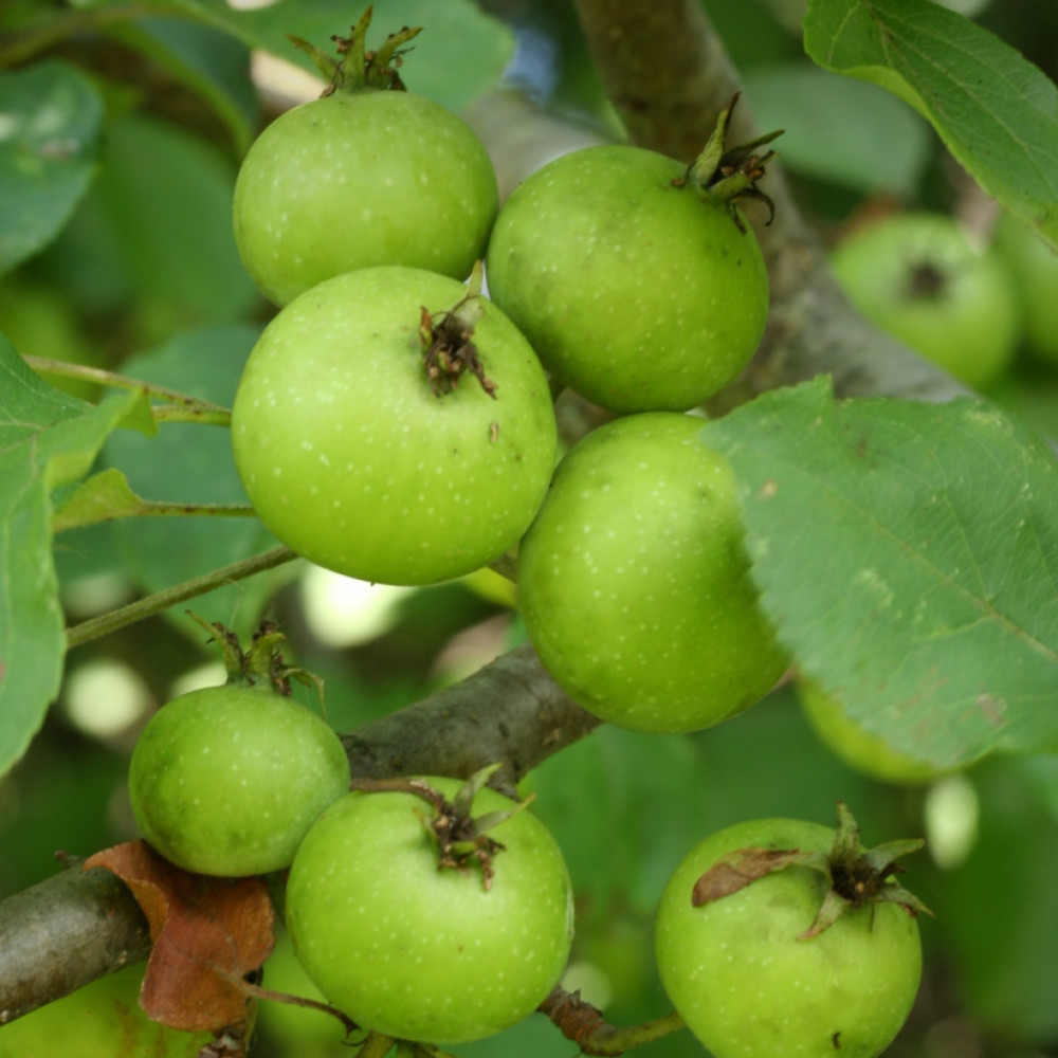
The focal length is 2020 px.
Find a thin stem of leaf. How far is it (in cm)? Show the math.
Position in the image: (175, 596)
Edges: (67, 638), (291, 551)
Apparent span = sqrt((291 - 67)^2 + (638 - 551)^2) = 240 px
Physical span: about 2.5 cm
Distance = focal length * physical span / apparent span = 2020 * 2.5 / 240 = 21.0 cm
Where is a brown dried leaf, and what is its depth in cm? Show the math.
Position in the image: (194, 936)
Edges: (143, 841), (236, 1023)
Apparent span = sqrt((236 - 143)^2 + (1023 - 841)^2) = 204 px
Physical span: about 2.1 cm
Distance = focal length * physical span / apparent span = 2020 * 2.1 / 204 = 20.8 cm
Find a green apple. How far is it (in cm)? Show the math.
Position in the image: (933, 293)
Edges: (855, 232), (1011, 354)
Apparent span = sqrt((1011 - 855)^2 + (354 - 232)^2) = 198 px
Physical span: about 3.9 cm
Distance = focal length * physical span / apparent span = 2020 * 3.9 / 198 = 39.8 cm
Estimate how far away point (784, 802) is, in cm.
41.9
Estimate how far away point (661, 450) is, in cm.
20.2
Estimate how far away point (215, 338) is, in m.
0.338
